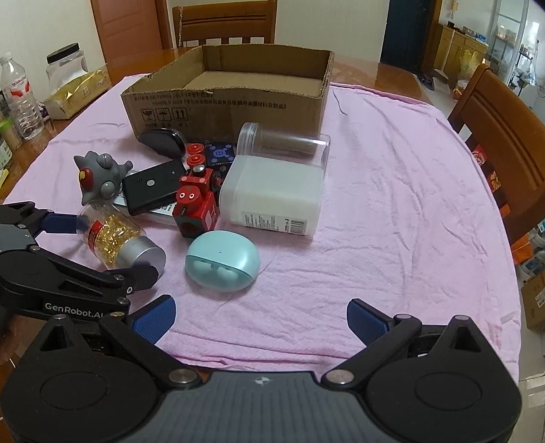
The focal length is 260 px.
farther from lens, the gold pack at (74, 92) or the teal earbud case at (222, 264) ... gold pack
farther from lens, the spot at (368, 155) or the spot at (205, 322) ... spot at (368, 155)
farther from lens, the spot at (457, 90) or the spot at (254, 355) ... spot at (457, 90)
